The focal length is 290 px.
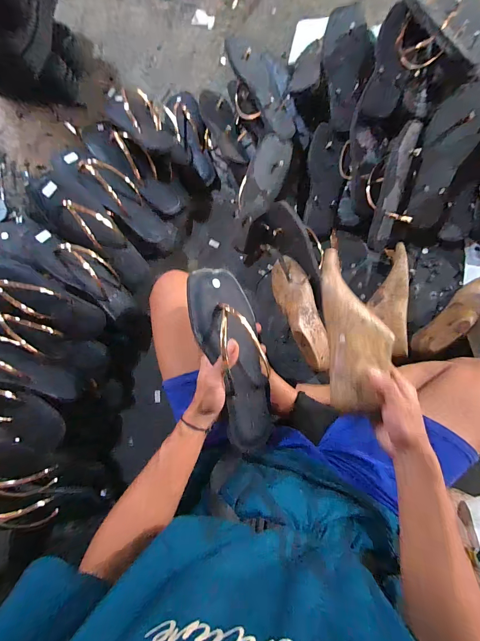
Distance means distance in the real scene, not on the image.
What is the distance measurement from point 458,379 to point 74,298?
0.700 m

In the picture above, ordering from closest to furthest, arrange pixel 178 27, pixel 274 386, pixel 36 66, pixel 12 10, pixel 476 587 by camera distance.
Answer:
pixel 476 587 → pixel 274 386 → pixel 12 10 → pixel 36 66 → pixel 178 27

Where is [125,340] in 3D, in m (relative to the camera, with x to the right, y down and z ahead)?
(-0.244, 0.042, 0.621)

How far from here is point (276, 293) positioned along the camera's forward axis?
617 millimetres

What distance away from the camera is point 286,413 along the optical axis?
0.516 metres

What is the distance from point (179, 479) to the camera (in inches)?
15.16

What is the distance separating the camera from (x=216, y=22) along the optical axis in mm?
774

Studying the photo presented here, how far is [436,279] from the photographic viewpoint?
619mm

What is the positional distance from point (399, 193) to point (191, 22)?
73.7 cm

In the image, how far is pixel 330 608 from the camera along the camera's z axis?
0.235 metres

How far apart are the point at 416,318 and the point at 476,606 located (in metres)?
0.448

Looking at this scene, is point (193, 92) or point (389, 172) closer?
point (389, 172)

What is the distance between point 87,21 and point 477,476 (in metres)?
1.451

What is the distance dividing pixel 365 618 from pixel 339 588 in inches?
0.98

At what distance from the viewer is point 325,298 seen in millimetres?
421

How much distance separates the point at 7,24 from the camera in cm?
62.1

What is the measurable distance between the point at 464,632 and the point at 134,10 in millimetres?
1394

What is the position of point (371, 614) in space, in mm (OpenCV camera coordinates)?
(115, 256, 254)

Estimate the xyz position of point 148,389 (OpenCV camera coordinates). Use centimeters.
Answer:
(-20.4, 15.4, 65.3)

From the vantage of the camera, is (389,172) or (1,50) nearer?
(389,172)

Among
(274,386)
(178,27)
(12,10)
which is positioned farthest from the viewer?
(178,27)

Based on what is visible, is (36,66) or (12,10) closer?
(12,10)

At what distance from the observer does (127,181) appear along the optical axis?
597 millimetres
